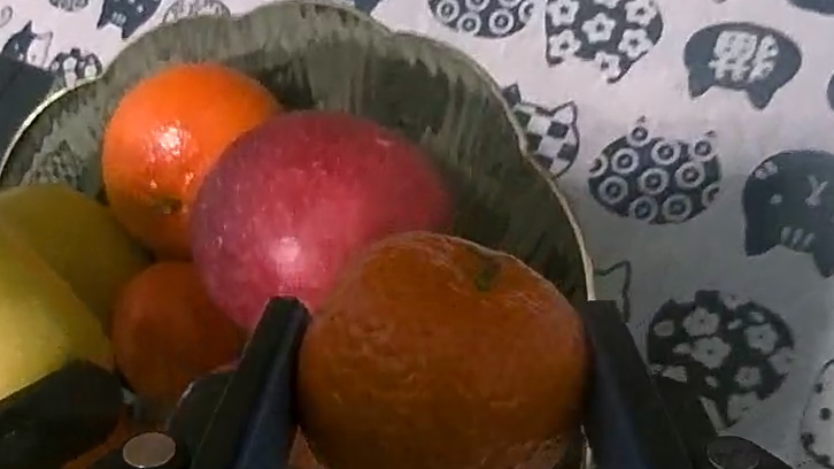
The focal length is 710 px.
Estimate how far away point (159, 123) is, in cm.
20.4
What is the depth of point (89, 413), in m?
0.12
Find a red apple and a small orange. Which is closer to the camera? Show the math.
Red apple: at (307, 189), depth ≈ 17.1 cm
Small orange: at (441, 364), depth ≈ 9.1 cm
Comparison: 9.1 < 17.1
Answer: small orange
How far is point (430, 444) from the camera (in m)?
0.09
